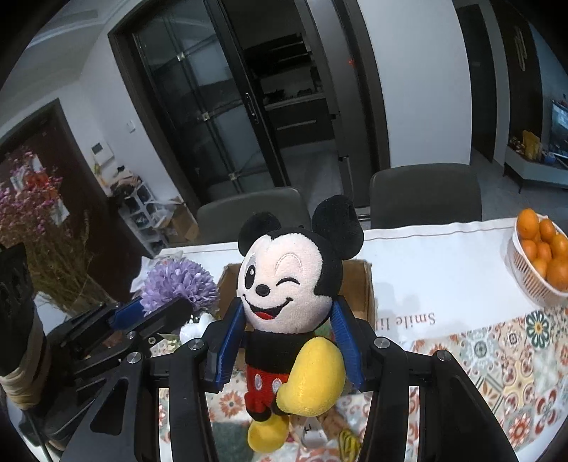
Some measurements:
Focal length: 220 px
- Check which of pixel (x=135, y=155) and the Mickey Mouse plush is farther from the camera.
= pixel (x=135, y=155)
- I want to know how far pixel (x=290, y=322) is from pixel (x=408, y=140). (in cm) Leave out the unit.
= 134.2
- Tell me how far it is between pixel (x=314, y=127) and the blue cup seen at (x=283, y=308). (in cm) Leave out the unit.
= not in the image
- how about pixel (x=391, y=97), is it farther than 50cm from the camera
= yes
